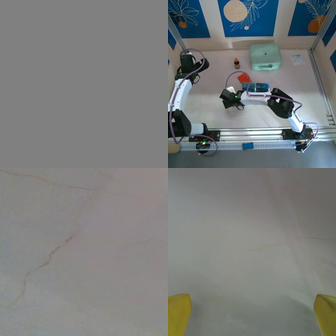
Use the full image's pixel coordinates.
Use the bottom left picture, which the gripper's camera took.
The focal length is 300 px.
Input: Check whether the distance from the camera to the spot at pixel (7, 287) exceeds 28 inches.
Output: No
Input: Tell me the distance from the camera to the spot at pixel (123, 294).
Output: 12.9 inches
Input: Camera distance of the spot at pixel (29, 217)?
Output: 13.2 inches
Input: Quick check: how far is the spot at pixel (29, 217) from the spot at pixel (123, 294)?
Output: 5.2 inches
Input: Calculate the distance from the spot at pixel (134, 249) to the spot at pixel (11, 280).
Output: 5.4 inches
